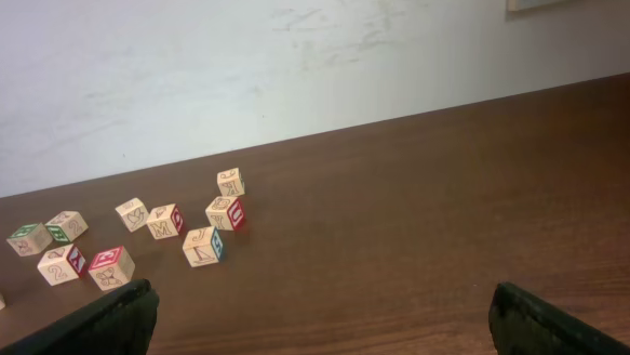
1. Give me the depth of the surface at (209, 129).
Around 24.3 in.
2. How far from the camera would you say the surface at (70, 69) is?
I'd say 21.9 in.
3. Guess how far the surface at (625, 12) is from the lens.
Maybe 21.4 in.
4. If I drew a straight line from the surface at (193, 38) to the surface at (538, 198), how long would it be?
About 20.3 in, straight-line.
5. What is the distance between the camera and the surface at (151, 257)?
Approximately 16.3 in.
6. What's the range from the camera to the surface at (65, 133)?
Looks like 24.0 in.
7. What's nearer the camera in this picture, the surface at (538, 198) or the surface at (193, 38)?
Going with the surface at (538, 198).
